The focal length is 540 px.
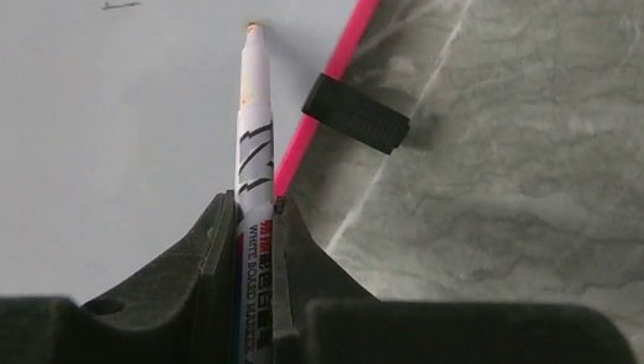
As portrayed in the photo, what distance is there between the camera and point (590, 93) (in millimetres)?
163

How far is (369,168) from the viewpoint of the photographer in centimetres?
19.2

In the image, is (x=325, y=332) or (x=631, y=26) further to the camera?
(x=631, y=26)

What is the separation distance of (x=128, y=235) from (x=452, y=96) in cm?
12.9

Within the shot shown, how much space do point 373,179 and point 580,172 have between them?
65 mm

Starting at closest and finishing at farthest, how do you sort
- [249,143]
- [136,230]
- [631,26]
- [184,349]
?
[184,349]
[249,143]
[631,26]
[136,230]

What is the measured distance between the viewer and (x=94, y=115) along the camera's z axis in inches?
7.53

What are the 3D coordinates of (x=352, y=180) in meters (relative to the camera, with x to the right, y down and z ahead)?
(0.010, -0.001, 0.195)

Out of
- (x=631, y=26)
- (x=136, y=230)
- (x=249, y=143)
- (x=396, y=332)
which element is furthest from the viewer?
(x=136, y=230)

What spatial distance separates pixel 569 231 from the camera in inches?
6.70

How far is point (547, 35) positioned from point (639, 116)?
0.035 meters

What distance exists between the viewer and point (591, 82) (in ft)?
0.535

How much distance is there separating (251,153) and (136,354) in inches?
3.39

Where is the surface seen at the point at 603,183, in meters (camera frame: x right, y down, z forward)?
(0.083, 0.000, 0.165)

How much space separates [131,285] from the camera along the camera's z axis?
0.084 metres

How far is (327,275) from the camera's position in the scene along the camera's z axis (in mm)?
90

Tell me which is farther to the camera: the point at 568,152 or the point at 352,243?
the point at 352,243

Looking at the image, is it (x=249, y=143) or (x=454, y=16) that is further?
(x=454, y=16)

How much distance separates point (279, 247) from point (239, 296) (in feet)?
0.052

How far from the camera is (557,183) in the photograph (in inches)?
6.69

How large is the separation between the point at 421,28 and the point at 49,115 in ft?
0.453

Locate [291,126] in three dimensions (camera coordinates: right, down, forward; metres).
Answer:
(-0.011, -0.020, 0.189)

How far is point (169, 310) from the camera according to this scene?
7.1 cm
